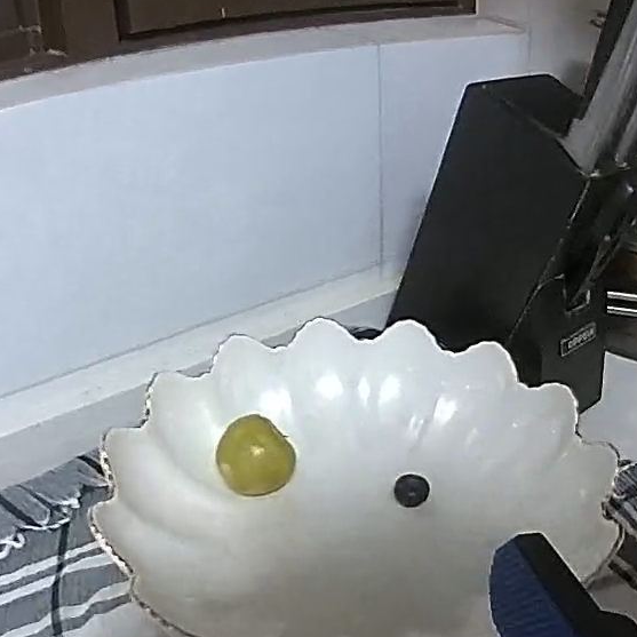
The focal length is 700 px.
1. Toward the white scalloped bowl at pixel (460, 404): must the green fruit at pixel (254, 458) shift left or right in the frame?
Right
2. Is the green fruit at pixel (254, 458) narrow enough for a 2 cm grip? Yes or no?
No
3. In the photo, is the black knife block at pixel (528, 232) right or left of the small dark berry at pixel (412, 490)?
Right
